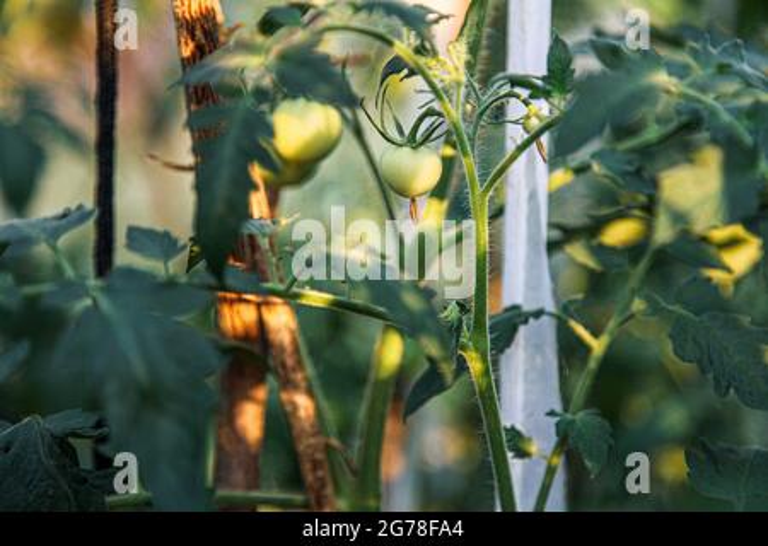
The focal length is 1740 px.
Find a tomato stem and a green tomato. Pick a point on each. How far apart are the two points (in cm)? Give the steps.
Tomato stem: at (593, 371), depth ~ 118.1 cm
Green tomato: at (306, 130), depth ~ 112.1 cm
Offset in the image plane ~ 24.8 cm
Depth offset = 118.1 - 112.1 = 6.0 cm
Total distance = sqrt(offset in the image plane**2 + depth offset**2) = sqrt(24.8**2 + 6.0**2) = 25.5 cm
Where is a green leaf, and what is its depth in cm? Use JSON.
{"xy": [145, 383], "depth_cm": 84.9}
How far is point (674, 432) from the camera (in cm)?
147.7
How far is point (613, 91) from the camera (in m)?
0.928
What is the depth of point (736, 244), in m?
1.281
